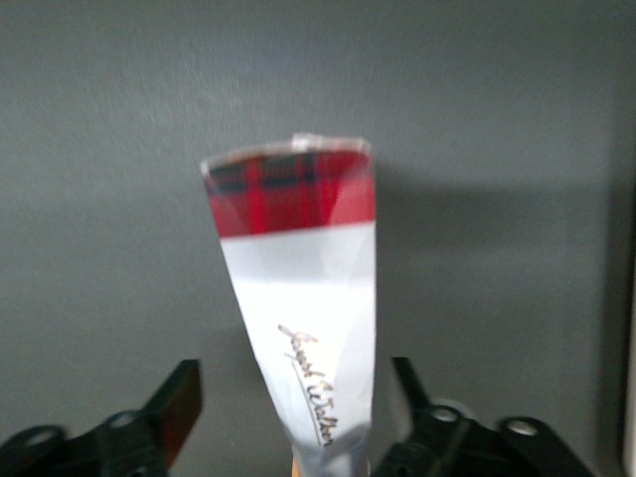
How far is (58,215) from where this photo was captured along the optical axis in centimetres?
20.1

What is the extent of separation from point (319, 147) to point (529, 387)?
0.171m

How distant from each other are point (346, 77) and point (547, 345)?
6.80 inches

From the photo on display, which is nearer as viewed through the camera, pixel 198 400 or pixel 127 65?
pixel 198 400

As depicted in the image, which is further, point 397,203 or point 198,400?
point 397,203

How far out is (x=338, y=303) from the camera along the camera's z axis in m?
0.094

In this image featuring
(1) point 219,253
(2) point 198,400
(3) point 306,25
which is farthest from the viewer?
(1) point 219,253

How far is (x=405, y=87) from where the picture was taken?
0.181 meters

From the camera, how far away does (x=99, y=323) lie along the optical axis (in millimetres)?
212

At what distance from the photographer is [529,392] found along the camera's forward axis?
0.209 m

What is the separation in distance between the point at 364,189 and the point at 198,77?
0.134m

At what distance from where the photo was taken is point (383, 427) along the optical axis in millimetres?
218

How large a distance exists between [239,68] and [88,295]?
14.5 cm

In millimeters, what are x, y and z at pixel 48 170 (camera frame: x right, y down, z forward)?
(-140, -38, 196)

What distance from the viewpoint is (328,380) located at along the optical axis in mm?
98

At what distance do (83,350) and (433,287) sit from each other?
196 millimetres

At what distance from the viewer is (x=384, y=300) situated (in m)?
0.202

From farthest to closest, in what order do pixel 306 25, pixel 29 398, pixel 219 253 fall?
pixel 29 398 > pixel 219 253 > pixel 306 25

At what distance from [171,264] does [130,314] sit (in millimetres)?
38

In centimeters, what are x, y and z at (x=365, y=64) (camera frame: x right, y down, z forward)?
(2.1, -8.4, 18.0)

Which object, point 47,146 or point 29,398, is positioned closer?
point 47,146

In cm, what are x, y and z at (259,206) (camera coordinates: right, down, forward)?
(-1.4, -0.9, 8.8)

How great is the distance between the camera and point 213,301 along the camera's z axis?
20.7 centimetres
